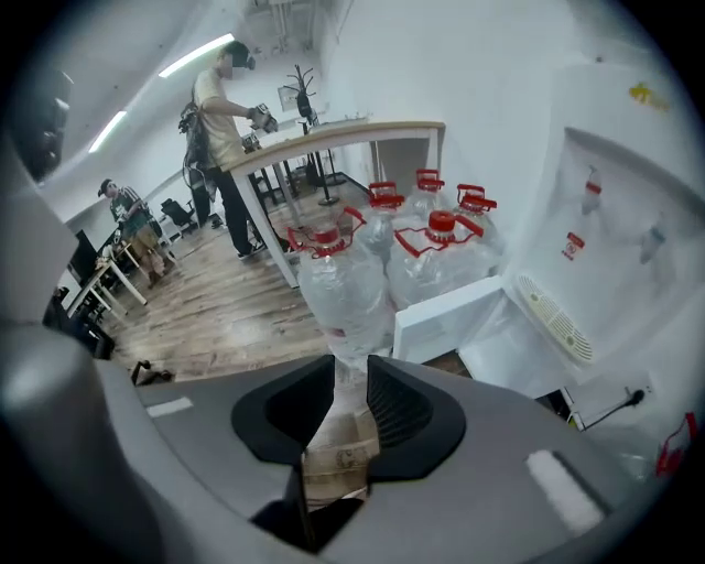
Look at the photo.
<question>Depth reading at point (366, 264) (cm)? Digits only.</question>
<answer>44.2</answer>
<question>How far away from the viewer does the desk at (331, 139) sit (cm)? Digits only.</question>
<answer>57.9</answer>
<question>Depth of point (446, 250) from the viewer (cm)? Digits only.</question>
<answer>36.6</answer>
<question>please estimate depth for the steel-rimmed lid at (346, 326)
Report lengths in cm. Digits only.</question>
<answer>Not in the image.</answer>
